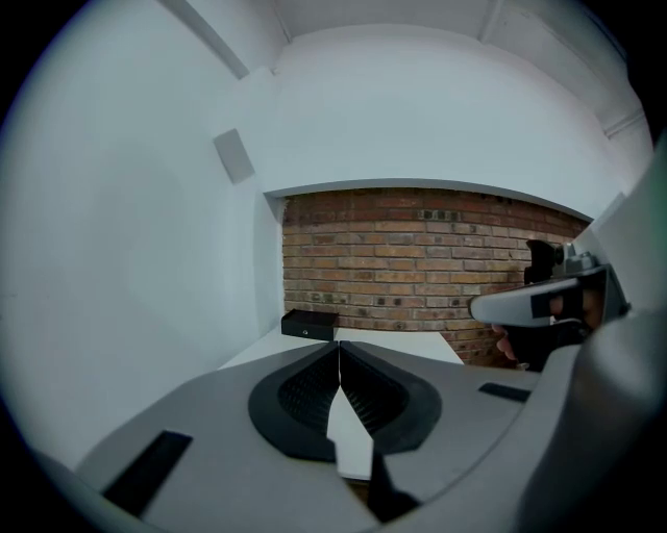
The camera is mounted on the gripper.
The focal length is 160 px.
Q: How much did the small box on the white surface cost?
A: The photo doesn't show what the box cost, so I can't tell.
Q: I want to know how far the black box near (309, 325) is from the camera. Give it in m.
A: 0.641
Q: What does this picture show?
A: A wide-angle view past a gripper with black ridged fingers shows a small black box on a white surface, with white walls and a brick section behind it and part of a hand at the right.
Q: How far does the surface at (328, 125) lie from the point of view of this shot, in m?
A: 0.561
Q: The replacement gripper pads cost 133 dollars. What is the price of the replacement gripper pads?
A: 133 dollars
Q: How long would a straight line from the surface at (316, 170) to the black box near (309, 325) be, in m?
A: 0.657
